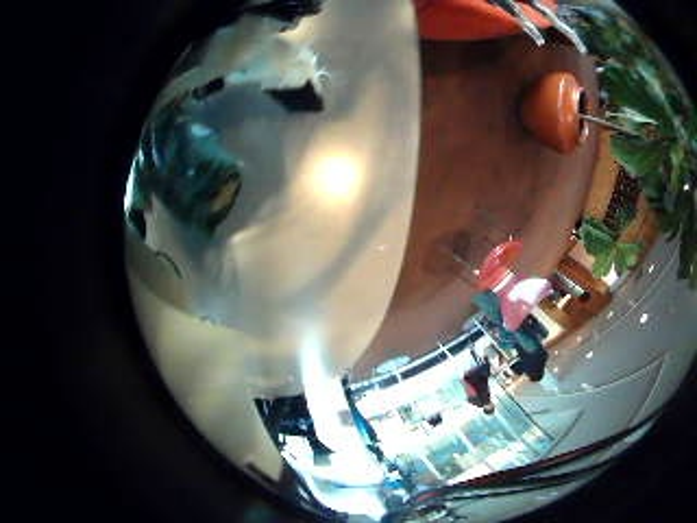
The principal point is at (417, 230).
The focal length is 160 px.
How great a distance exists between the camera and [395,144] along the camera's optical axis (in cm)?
8.5

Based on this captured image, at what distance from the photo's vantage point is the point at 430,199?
1041mm

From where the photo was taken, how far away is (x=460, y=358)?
260.1cm

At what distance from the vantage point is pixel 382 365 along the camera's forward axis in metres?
2.09

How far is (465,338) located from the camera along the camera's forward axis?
291.2cm

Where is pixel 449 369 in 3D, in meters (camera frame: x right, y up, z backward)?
(0.584, -2.612, -2.448)

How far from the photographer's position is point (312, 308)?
109 mm

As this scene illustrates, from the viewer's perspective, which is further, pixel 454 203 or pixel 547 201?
pixel 547 201

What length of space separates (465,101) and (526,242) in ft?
7.07

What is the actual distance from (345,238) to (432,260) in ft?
4.20

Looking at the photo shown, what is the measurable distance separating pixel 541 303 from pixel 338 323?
7.89 metres

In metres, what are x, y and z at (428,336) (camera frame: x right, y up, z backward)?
(0.141, -1.605, -2.195)

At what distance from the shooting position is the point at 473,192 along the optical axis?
119.1 cm

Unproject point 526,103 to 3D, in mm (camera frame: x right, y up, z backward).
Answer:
(786, 929, -855)

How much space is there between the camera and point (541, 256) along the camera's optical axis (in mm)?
3043

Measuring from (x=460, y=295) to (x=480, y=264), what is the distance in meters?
0.49

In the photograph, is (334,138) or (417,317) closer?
(334,138)

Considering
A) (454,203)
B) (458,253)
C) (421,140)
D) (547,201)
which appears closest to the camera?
(421,140)

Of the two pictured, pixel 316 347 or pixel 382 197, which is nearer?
pixel 382 197

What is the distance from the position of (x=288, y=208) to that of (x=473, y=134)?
3.781ft

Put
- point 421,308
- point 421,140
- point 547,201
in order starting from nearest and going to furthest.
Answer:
point 421,140
point 421,308
point 547,201

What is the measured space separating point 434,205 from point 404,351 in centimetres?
230.7

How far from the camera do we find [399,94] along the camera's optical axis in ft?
0.24
